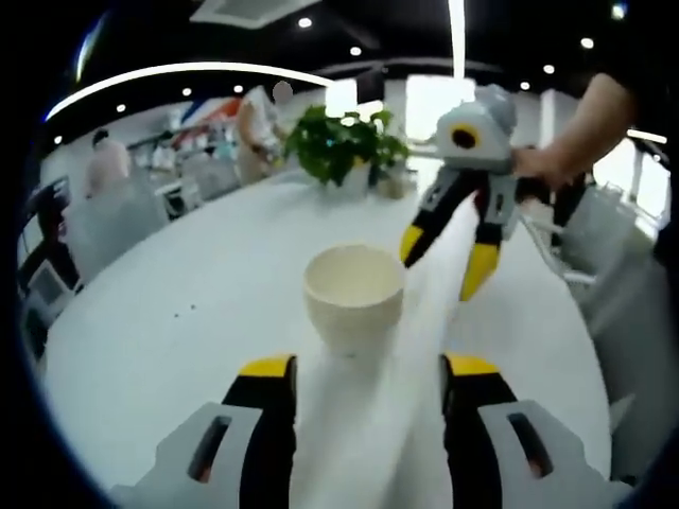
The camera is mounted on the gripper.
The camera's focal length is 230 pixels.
**Question:** Which is closer to where the photo was taken from, the spot at <498, 159> or the white table located at <190, 309>?
**Answer:** the spot at <498, 159>

**Question:** Which is closer to where the photo was taken from, the spot at <421, 71> or the spot at <458, 124>?
**Answer:** the spot at <458, 124>

**Question:** Which is closer to where the photo was taken from, the spot at <206, 138> or the spot at <481, 199>?
**Answer:** the spot at <481, 199>

